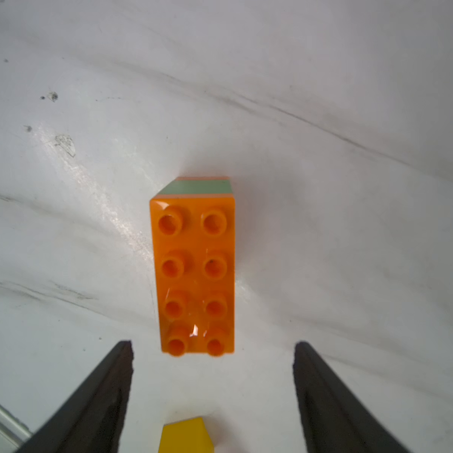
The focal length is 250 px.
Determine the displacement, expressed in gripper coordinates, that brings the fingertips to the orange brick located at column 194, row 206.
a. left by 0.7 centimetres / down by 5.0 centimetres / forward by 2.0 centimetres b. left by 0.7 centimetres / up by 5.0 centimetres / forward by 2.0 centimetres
b
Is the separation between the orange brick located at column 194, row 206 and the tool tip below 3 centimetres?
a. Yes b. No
b
